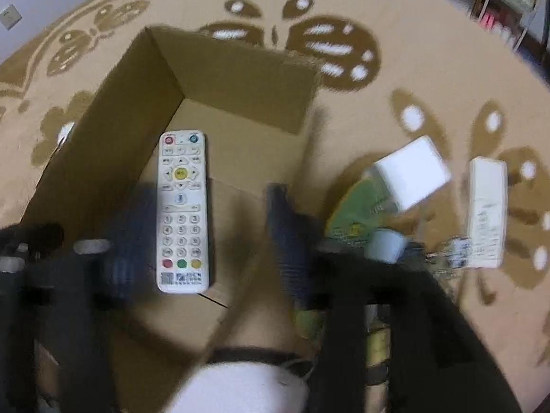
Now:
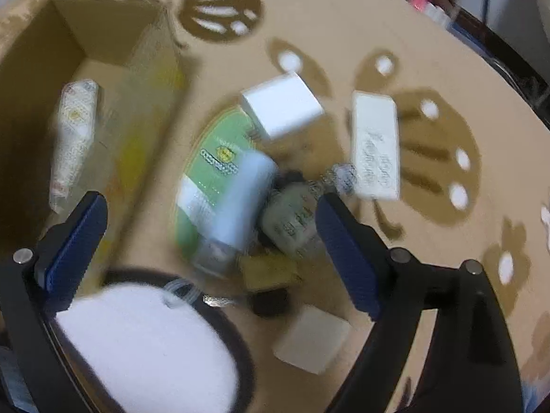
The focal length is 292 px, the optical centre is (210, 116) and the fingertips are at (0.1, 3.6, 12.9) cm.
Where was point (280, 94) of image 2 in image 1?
[412, 162]
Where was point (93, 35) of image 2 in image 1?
[198, 73]
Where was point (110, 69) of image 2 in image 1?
[217, 115]
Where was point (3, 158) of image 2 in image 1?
[83, 223]
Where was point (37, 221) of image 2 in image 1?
[134, 302]
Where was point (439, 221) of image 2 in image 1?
[523, 284]
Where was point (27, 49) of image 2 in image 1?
[119, 94]
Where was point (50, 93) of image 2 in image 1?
[142, 143]
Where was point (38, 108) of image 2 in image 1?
[128, 161]
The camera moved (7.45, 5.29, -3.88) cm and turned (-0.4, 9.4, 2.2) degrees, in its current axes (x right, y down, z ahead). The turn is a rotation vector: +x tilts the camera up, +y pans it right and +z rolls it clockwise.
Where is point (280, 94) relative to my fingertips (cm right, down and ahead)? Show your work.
In image 1: (412, 162)
Lens distortion: too large to triangulate
Estimated depth ~ 26.8 cm
Right of the camera = (x - centre x) * depth / focal length = (280 - 210) * 26.8 / 292 = 6.4 cm
Down from the camera = (y - centre y) * depth / focal length = (94 - 116) * 26.8 / 292 = -2.0 cm
From the fingertips = (right, down, depth) - fingertips = (6.4, -2.0, 26.8) - (0.1, 3.6, 12.9) = (6.3, -5.6, 13.9) cm
Between the fingers? no
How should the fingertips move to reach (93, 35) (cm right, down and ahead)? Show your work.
In image 1: (198, 73)
Lens distortion: too large to triangulate
Estimated depth ~ 28.6 cm
Right of the camera ~ -12.6 cm
Down from the camera ~ -8.6 cm
From the fingertips = (right, down, depth) - fingertips = (-12.6, -8.6, 28.6) - (0.1, 3.6, 12.9) = (-12.7, -12.2, 15.7) cm
Between the fingers? no
